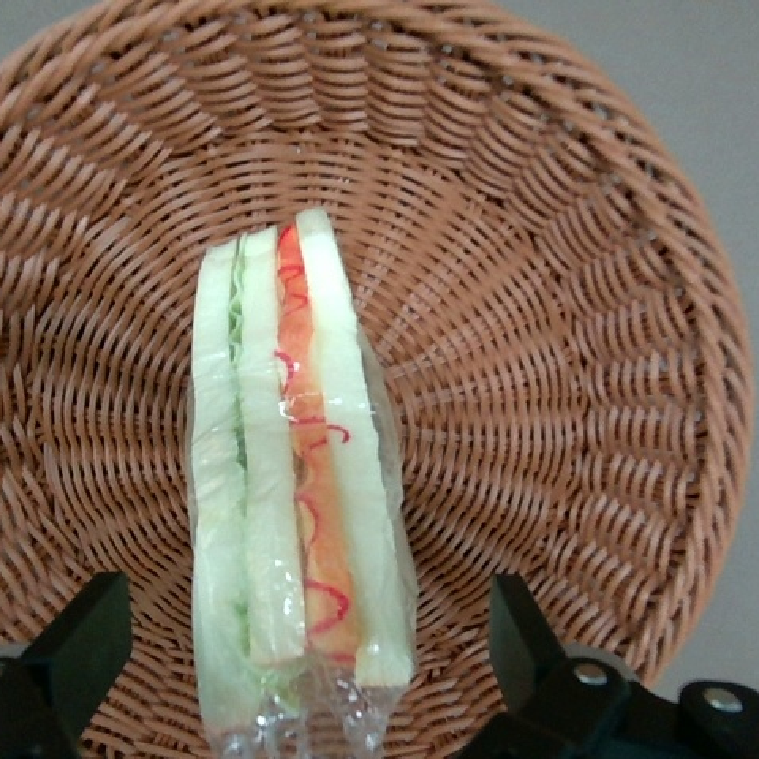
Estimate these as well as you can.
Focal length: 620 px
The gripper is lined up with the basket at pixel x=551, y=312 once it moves 85 millimetres to the right and 68 millimetres up.
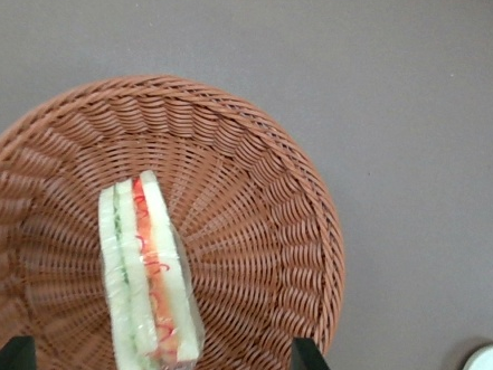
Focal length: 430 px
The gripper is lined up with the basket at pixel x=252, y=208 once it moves 57 millimetres to the right and 17 millimetres up.
